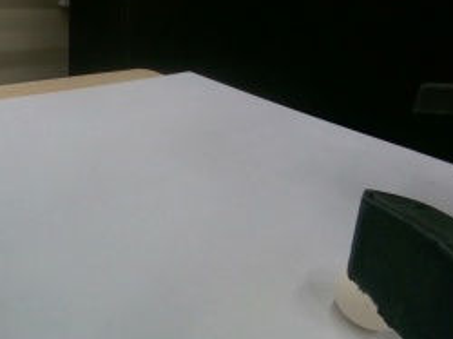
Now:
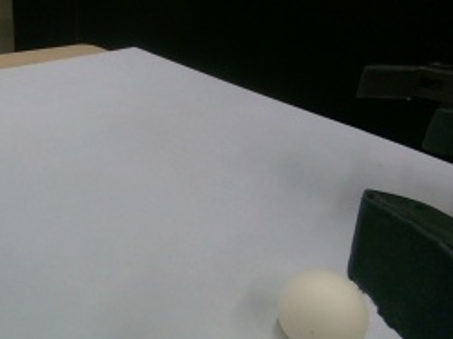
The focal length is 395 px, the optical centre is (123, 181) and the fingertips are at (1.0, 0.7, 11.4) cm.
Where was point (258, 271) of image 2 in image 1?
[314, 264]
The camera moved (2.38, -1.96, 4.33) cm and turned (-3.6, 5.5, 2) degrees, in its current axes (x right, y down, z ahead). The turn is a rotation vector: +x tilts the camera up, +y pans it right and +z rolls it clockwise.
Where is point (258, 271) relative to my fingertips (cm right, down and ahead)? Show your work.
Match in image 1: (314, 264)
Lens distortion: small
Corrected for the turn = (314, 264) rotated by (3.6, -5.5, -2) degrees = (270, 230)
Parallax in y = 230 − 271 = -41 px
Pixels from centre = 230 − 181 = 49 px
Depth = (focal length × move down − pixels from centre × move ahead) / parallax = (395 × (-1.96) − 49 × 4.33) / (-41) = (-774.2 − 212.17) / (-41) = -986.37 / (-41) = 24.1 cm
Right of the camera = (x − centre x) × depth / focal length = (258 − 123) × 24.1 / 395 = 8.2 cm
Down from the camera = (y − centre y) × depth / focal length = (271 − 181) × 24.1 / 395 = 5.5 cm
From the fingertips = (right, down, depth) − fingertips = (8.2, 5.5, 24.1) − (1.0, 0.7, 11.4) = (7.2, 4.8, 12.7) cm
Is that point where the fingertips would close? no
